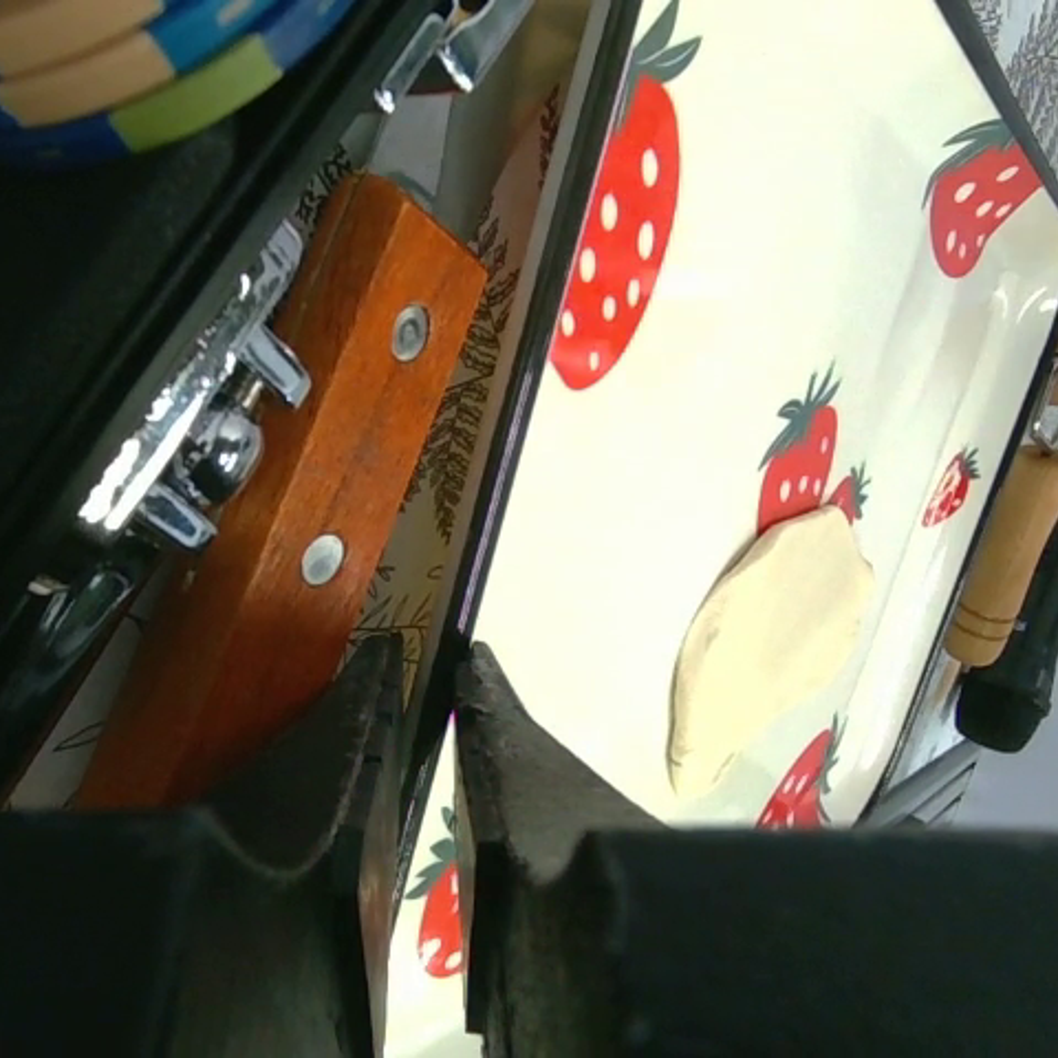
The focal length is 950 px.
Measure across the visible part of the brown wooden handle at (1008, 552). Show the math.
True size ~ 12.4 cm
Edge pixels: (960, 663), (1053, 451)
Size in the image = sqrt((1053 - 960)**2 + (663 - 451)**2) = 232 px
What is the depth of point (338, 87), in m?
0.068
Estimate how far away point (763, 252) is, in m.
0.201
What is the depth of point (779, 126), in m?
0.187
